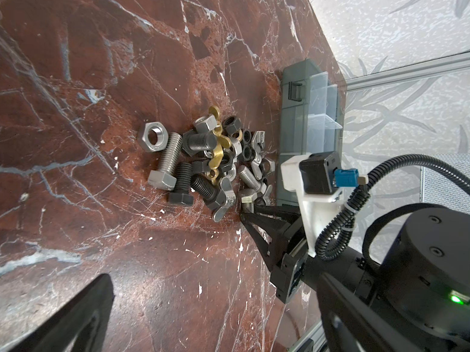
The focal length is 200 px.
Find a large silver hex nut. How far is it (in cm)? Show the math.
Position in the image: (156, 125)
Edges: (137, 137), (168, 137)
Size in the image = 168 - 137 = 31 px
Real size ≈ 2.7 cm
Depth = focal length · real size / size in the image = 200 · 2.7 / 31 = 17.4 cm
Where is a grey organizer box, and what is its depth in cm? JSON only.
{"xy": [317, 124], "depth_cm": 37.8}
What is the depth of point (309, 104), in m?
0.332
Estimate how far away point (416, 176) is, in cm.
59.8
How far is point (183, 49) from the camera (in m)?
0.211
